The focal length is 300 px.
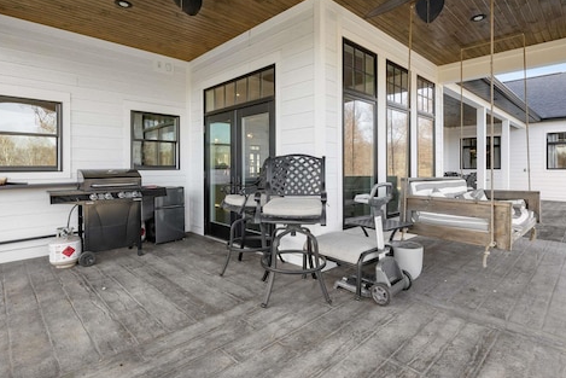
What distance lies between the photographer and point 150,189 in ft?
14.5

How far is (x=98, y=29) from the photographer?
4207 millimetres

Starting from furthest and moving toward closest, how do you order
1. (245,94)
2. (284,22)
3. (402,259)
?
(245,94) → (284,22) → (402,259)

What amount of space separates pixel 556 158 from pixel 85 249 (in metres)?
13.2

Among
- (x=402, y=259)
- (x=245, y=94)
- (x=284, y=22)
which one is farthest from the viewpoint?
(x=245, y=94)

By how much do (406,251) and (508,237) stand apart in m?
0.98

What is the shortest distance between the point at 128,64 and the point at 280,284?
419 cm

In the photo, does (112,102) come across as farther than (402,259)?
Yes

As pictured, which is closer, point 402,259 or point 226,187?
point 402,259

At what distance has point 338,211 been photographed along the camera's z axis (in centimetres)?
376

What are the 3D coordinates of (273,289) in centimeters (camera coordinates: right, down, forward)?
(-9, 94, 300)

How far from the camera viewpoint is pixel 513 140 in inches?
454

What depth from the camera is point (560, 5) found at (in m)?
3.44

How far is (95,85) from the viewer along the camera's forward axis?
451 cm

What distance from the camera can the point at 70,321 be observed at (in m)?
2.48

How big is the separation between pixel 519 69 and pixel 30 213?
770 centimetres

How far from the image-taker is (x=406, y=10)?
367 cm

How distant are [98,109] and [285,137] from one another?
296 cm

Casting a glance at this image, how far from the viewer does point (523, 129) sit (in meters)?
11.2

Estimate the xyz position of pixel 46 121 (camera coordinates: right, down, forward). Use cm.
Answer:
(-324, -95, 421)

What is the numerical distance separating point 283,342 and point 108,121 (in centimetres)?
424

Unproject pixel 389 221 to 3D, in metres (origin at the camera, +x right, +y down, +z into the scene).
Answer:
(1.15, 0.34, 3.29)

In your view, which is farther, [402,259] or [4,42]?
[4,42]
